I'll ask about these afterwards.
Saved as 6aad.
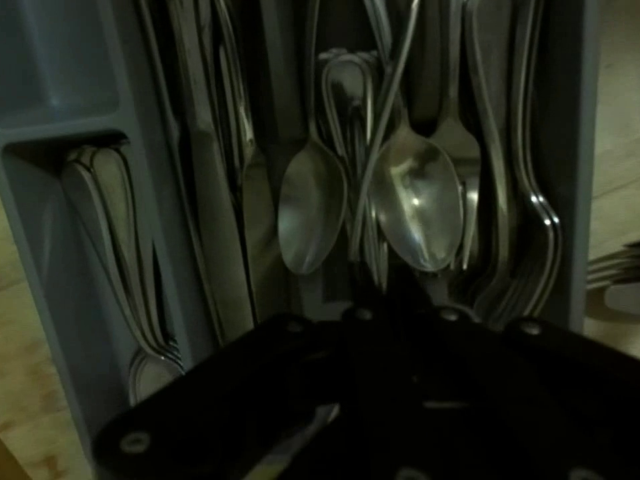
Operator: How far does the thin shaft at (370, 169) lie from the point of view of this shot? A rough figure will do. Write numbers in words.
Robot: Two hundred twenty-four millimetres.
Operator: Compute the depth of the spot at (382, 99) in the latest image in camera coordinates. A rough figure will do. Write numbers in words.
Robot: Two hundred twenty-one millimetres.
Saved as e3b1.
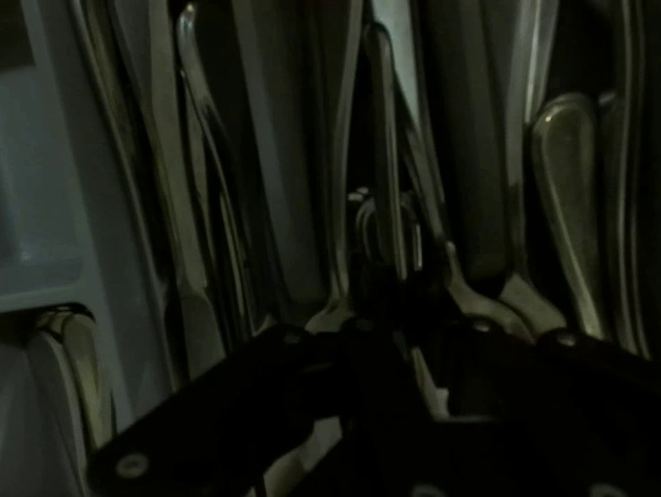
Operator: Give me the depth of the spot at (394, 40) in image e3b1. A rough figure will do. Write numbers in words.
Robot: One hundred sixty-three millimetres.
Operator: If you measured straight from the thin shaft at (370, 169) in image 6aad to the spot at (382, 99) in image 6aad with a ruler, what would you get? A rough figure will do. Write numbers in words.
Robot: Thirty-one millimetres.
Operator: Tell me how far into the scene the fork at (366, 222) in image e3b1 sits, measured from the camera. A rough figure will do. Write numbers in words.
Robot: One hundred seventy-six millimetres.
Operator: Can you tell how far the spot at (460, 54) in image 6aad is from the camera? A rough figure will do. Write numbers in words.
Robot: Two hundred eighteen millimetres.
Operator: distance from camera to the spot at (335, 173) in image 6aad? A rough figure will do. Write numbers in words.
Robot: Two hundred thirty millimetres.
